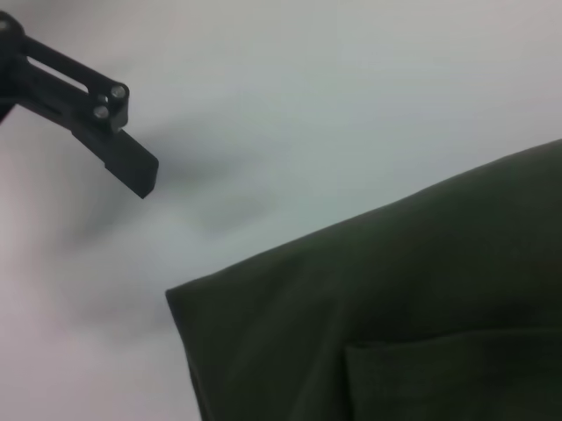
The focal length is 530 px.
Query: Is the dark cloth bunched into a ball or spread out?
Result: Spread out, with layered edges
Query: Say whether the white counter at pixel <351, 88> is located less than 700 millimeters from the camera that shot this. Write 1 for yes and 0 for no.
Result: 1
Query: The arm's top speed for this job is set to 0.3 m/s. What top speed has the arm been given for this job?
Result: 0.3 m/s
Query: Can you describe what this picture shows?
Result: A black gripper finger hovers at the upper left over a pale surface, where a dark green piece of fabric with layered edges lies at the lower right.
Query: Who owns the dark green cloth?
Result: The photo can't tell me who owns it.
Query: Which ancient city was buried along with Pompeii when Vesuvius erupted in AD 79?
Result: Herculaneum
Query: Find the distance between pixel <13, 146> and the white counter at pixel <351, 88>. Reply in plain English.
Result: Close to 197 millimeters.
